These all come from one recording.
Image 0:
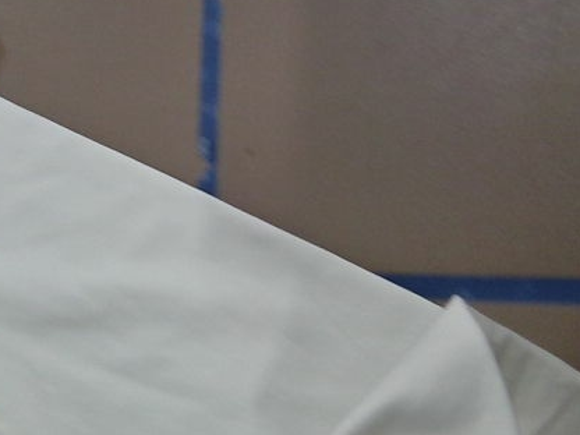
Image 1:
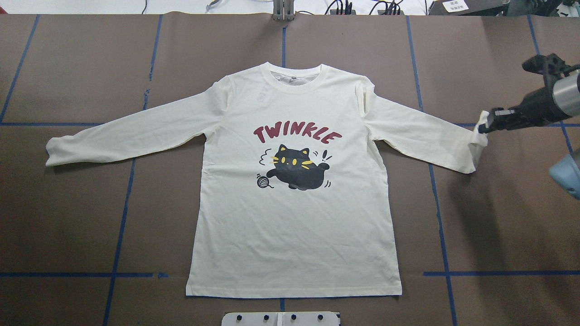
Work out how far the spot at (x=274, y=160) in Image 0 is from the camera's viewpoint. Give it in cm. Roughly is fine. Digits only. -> 28
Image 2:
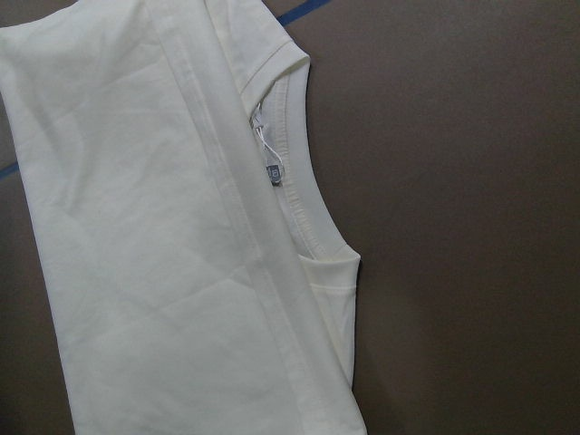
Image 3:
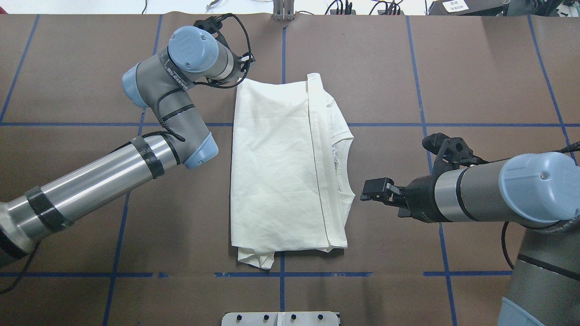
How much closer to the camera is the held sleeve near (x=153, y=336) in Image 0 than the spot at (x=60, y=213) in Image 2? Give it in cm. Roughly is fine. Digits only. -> 14
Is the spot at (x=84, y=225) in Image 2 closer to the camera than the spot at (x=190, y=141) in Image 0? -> No
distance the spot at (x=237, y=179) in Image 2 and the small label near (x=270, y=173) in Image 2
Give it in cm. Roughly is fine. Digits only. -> 3
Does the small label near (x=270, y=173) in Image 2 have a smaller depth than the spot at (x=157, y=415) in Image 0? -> No
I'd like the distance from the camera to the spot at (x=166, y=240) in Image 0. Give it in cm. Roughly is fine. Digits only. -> 29
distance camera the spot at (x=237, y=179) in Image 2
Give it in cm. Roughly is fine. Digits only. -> 35
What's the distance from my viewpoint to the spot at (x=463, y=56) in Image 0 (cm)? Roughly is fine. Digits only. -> 27
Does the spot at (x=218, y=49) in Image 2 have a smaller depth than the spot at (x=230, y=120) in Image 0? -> No
